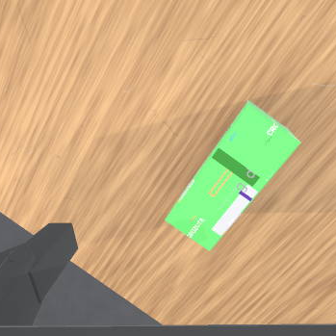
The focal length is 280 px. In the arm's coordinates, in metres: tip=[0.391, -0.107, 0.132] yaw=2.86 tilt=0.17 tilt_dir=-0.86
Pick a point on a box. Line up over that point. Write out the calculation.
Box: pixel (232, 175)
Going straight down, the gripper lands at: (220, 195)
Offset right in the image ~ 0.005 m
Offset up in the image ~ 0.011 m
Image right, in the arm's axes = (cos(yaw), sin(yaw)) = (cos(2.86), sin(2.86)) = (-0.961, 0.278)
Image up, in the arm's axes = (-sin(yaw), cos(yaw)) = (-0.278, -0.961)
Move = offset right * image right + offset up * image up = 0.005 * (-0.961, 0.278) + 0.011 * (-0.278, -0.961) = (-0.008, -0.009) m
Goal = tip + move = (0.391, -0.107) + (-0.008, -0.009) = (0.383, -0.116) m
Distance to move = sqrt((-0.008)**2 + (-0.009)**2) = 0.012 m
Lined up before moving (within 0.02 m)? 0.012 < 0.02, so yes
